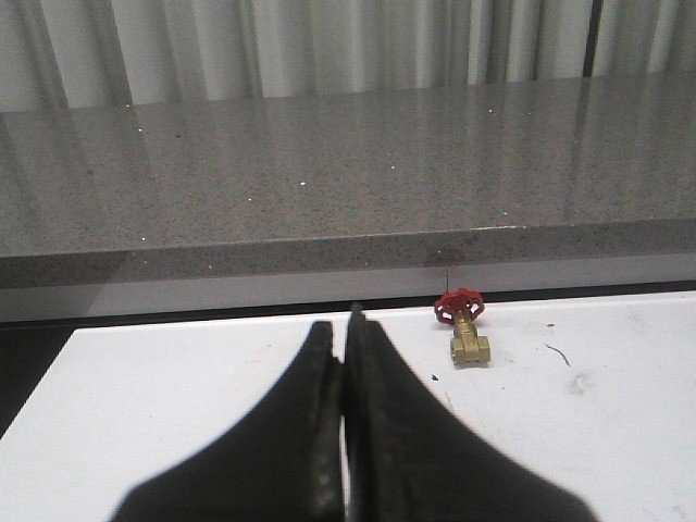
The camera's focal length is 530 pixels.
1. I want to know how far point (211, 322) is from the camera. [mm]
600 mm, roughly.
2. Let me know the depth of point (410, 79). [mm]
Looks like 1121 mm.
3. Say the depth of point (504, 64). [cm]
Maybe 112.1 cm.
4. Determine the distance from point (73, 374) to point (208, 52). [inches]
Just about 29.0 in.
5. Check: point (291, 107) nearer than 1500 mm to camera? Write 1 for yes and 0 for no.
1
